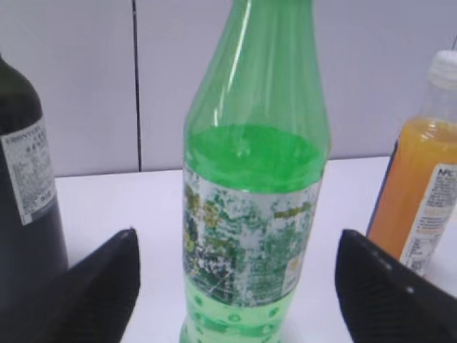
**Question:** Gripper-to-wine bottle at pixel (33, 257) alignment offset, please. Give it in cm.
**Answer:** Slide 12.1cm left and 5.6cm down.

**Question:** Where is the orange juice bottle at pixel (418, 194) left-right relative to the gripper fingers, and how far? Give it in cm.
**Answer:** Roughly 12.6cm right for the orange juice bottle at pixel (418, 194).

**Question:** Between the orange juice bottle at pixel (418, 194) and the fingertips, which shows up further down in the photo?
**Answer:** In the photo, the fingertips appear further down.

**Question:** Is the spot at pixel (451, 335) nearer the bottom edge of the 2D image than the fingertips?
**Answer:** Yes.

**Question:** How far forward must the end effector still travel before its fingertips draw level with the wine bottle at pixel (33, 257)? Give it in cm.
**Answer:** 7.6cm in the pointing direction.

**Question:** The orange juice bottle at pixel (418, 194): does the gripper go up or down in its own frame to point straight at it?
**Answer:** To aim directly at the orange juice bottle at pixel (418, 194), the end effector must shift, in its own frame, down.

